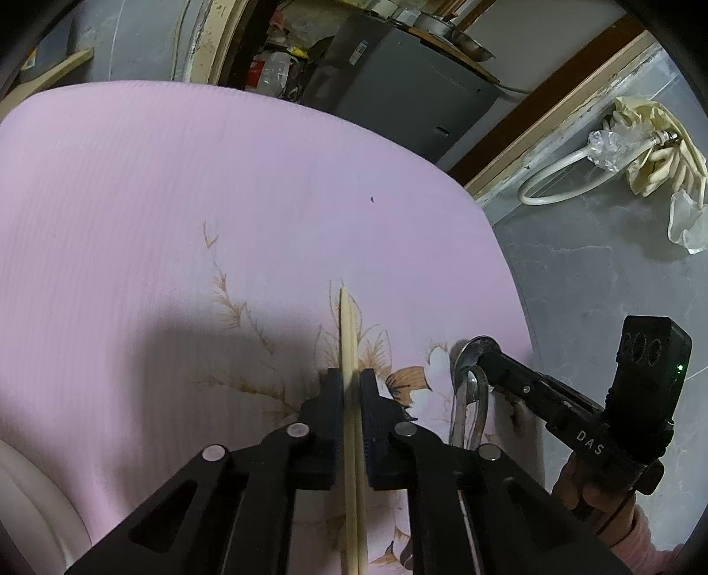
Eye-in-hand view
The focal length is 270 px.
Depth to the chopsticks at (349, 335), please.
5.4 in.
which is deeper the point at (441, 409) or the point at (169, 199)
The point at (441, 409).
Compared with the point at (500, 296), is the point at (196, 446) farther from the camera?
No.
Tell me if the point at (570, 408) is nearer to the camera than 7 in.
Yes.
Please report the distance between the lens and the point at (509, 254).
26.5 in.
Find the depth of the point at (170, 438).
3.2 in.
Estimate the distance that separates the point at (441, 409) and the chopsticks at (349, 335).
2.8 in.
